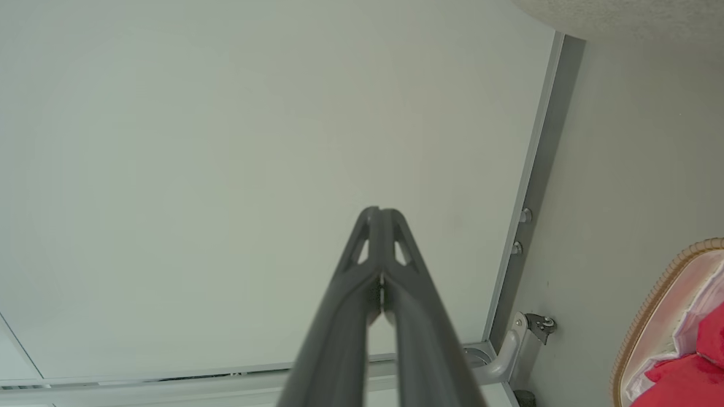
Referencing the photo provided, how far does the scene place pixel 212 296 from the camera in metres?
0.84

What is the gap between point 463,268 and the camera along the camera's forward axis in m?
0.90

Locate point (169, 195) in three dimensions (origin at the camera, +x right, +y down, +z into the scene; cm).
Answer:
(-37.3, -1.7, 70.5)

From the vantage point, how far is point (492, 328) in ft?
3.65

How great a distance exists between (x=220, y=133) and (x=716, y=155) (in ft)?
2.49

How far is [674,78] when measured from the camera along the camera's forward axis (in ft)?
1.66

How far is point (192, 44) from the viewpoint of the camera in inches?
23.20

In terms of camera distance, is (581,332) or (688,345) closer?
(688,345)

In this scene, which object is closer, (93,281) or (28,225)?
(28,225)

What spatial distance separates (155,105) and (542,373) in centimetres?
104.4

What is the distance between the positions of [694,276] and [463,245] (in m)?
0.52

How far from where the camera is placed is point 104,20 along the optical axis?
55.5 cm

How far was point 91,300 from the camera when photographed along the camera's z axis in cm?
80.4

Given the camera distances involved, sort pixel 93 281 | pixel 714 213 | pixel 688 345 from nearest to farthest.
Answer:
pixel 688 345 → pixel 714 213 → pixel 93 281

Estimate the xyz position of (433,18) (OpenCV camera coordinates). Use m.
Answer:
(0.121, -0.314, 0.615)

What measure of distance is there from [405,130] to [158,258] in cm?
58.5

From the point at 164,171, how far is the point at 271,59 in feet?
0.96

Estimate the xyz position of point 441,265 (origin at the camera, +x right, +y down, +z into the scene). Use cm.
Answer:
(19.6, 15.1, 88.1)

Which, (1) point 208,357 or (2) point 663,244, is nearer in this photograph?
(2) point 663,244

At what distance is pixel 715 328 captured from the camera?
0.34 metres

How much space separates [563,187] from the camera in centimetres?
77.7

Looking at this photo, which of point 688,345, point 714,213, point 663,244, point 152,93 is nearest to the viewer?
point 688,345

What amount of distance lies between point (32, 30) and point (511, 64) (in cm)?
79.1
